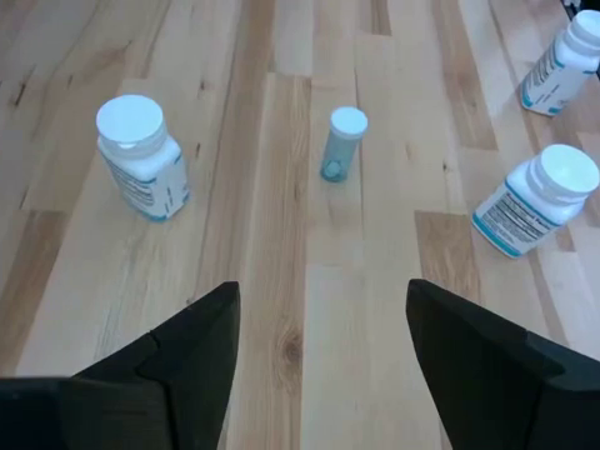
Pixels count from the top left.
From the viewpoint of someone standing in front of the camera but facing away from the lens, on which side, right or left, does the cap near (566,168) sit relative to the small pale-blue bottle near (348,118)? Right.
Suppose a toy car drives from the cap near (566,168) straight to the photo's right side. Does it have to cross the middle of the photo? No.
